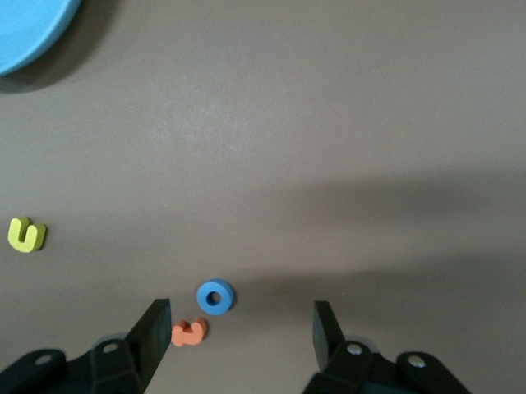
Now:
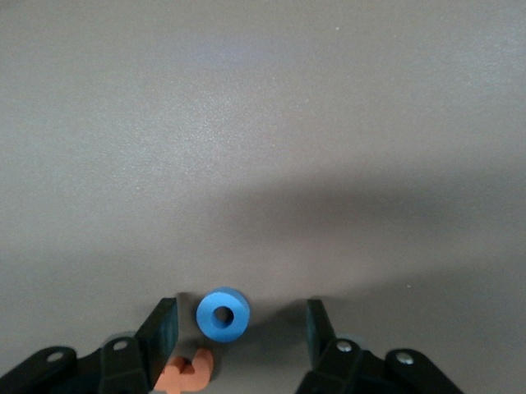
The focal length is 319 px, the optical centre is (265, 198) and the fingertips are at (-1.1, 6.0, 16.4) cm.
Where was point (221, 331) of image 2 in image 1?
[212, 307]
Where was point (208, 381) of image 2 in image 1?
[201, 339]
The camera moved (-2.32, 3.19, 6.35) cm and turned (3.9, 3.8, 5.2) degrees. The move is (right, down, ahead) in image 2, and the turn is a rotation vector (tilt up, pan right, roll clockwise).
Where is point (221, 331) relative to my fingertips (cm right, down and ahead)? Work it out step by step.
In image 1: (212, 307)
Lens distortion: small
Without the rotation = (212, 307) rotated by (-3.9, -3.8, -5.2) degrees = (200, 339)
Parallax in x = 200 − 221 = -21 px
Pixels from centre = 200 − 265 = -65 px
Depth = (focal length × move right − pixels from centre × move ahead) / parallax = (319 × (-2.32) − (-65) × 6.35) / (-21) = (-740.08 − (-412.75)) / (-21) = -327.33 / (-21) = 15.6 cm
Right of the camera = (x − centre x) × depth / focal length = (221 − 265) × 15.6 / 319 = -2.2 cm
Down from the camera = (y − centre y) × depth / focal length = (331 − 198) × 15.6 / 319 = 6.5 cm
Offset = (right, down, depth) − fingertips = (-2.2, 6.5, 15.6) − (-1.1, 6.0, 16.4) = (-1.1, 0.5, -0.8) cm
Would closing now pinch that exact spot? yes
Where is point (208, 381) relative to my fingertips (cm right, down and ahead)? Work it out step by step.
In image 1: (201, 339)
Lens distortion: small
Without the rotation = (201, 339) rotated by (-3.9, -3.8, -5.2) degrees = (191, 375)
Parallax in x = 191 − 208 = -17 px
Pixels from centre = 191 − 265 = -74 px
Depth = (focal length × move right − pixels from centre × move ahead) / parallax = (319 × (-2.32) − (-74) × 6.35) / (-17) = (-740.08 − (-469.9)) / (-17) = -270.18 / (-17) = 15.9 cm
Right of the camera = (x − centre x) × depth / focal length = (208 − 265) × 15.9 / 319 = -2.8 cm
Down from the camera = (y − centre y) × depth / focal length = (381 − 198) × 15.9 / 319 = 9.1 cm
Offset = (right, down, depth) − fingertips = (-2.8, 9.1, 15.9) − (-1.1, 6.0, 16.4) = (-1.7, 3.1, -0.5) cm
Would closing now pinch that exact spot? no
